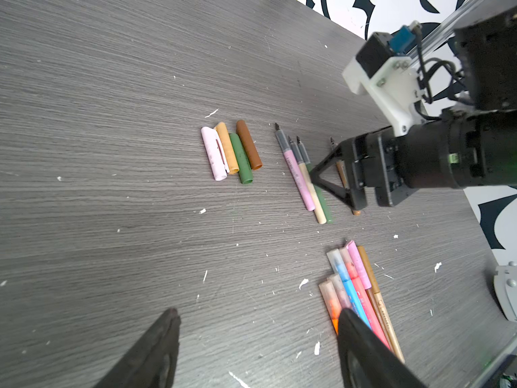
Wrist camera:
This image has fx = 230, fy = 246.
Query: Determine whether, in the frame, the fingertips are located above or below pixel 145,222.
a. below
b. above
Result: a
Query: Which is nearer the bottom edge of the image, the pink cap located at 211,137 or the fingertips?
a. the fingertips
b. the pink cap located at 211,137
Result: a
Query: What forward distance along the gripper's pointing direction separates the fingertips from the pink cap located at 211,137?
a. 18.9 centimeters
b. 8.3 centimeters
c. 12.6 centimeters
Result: a
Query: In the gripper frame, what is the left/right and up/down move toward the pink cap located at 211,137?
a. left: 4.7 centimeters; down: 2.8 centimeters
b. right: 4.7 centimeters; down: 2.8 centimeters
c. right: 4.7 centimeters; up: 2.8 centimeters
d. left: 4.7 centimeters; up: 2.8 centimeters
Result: d
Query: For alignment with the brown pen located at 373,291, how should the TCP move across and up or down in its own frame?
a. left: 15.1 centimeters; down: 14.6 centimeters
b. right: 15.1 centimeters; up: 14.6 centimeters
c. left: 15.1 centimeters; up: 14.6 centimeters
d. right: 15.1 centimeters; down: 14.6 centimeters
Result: d
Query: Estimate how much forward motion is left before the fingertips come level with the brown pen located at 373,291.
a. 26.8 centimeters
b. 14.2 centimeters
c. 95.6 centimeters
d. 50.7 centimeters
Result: b
